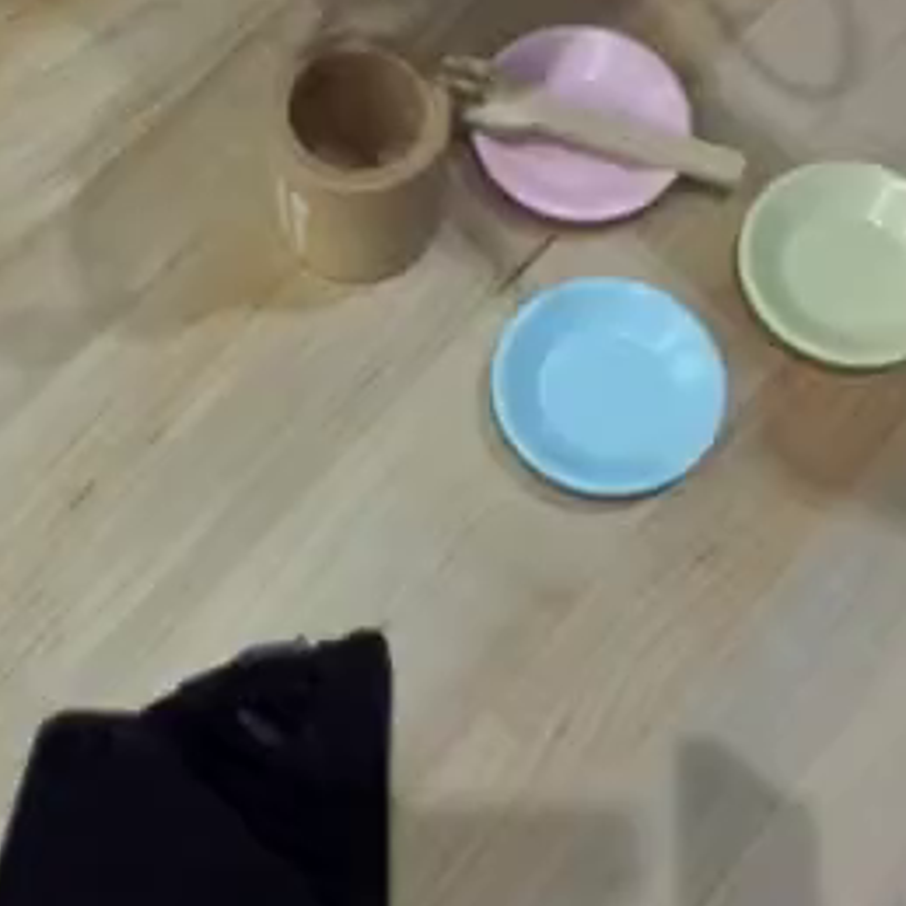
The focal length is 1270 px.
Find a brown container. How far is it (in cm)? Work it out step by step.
Pixel: (362, 131)
Edge pixels: (353, 282), (368, 45)
Span in the image = √((368 - 353)² + (282 - 45)²) = 237 px
True span ≈ 7.5 cm
Distance from the camera = focal length · true span / span in the image = 1270 · 7.5 / 237 = 40.2 cm
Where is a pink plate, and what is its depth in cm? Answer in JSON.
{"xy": [589, 64], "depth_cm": 46.4}
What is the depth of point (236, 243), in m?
0.450
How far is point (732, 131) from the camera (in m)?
0.469
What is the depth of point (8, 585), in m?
0.413
